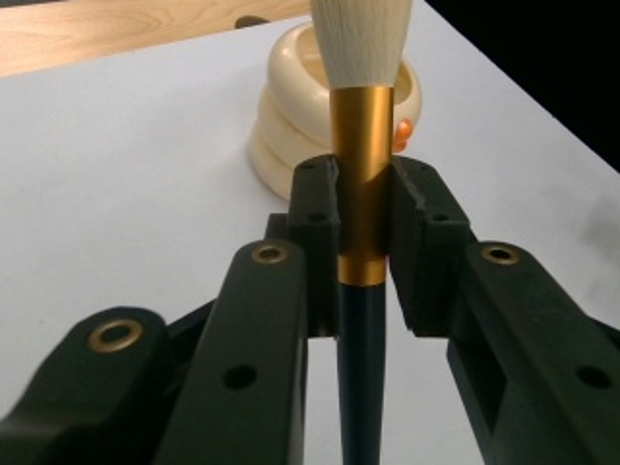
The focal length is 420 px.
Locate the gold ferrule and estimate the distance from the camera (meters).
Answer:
(361, 183), 0.103 meters

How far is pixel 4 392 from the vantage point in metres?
0.209

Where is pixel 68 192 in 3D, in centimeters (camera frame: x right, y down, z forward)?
(-15.0, -2.5, 27.2)

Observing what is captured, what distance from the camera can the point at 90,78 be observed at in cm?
32.5

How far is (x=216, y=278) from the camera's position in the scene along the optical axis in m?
0.268

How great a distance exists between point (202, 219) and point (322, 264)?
218mm

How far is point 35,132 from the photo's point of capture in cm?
28.8

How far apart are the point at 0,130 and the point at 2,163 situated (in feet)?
0.089

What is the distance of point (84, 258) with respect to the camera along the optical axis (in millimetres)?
253

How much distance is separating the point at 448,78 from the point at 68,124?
38.2cm

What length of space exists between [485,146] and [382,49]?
1.215 ft

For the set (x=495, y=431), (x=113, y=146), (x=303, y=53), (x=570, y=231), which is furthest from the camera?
(x=570, y=231)

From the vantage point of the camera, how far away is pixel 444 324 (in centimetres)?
8.9

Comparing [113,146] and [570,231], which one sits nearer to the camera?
[113,146]

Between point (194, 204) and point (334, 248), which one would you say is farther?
point (194, 204)

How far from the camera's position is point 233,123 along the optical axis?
0.342 m

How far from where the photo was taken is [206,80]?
359 millimetres

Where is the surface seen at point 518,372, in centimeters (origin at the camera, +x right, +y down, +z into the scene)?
(2.9, 2.0, 5.7)
